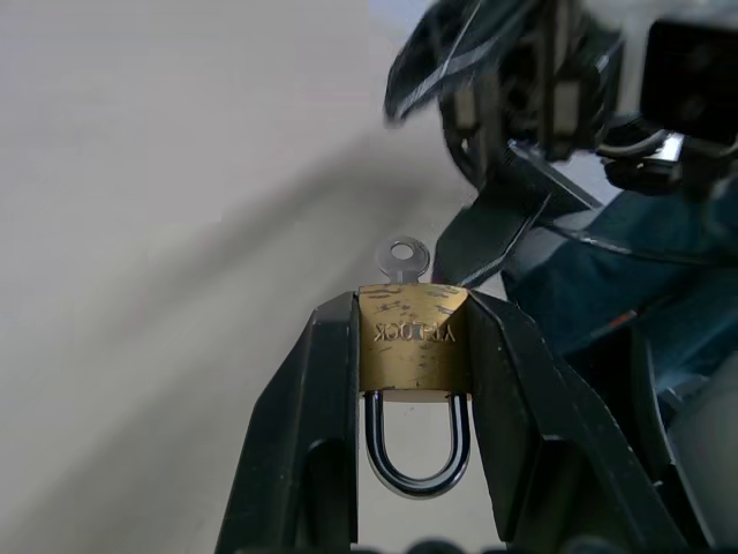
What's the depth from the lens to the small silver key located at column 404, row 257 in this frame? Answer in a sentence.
The distance between the lens and the small silver key located at column 404, row 257 is 4.8 in.

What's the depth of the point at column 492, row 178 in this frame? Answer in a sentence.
The distance between the lens and the point at column 492, row 178 is 7.4 in.

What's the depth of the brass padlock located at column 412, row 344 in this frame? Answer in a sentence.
The distance between the lens and the brass padlock located at column 412, row 344 is 3.5 in.

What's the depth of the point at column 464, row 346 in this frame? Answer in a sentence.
The distance between the lens and the point at column 464, row 346 is 3.6 in.

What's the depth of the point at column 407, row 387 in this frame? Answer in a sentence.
The distance between the lens and the point at column 407, row 387 is 3.4 in.

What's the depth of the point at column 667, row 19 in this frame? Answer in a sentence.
The distance between the lens and the point at column 667, row 19 is 5.7 in.

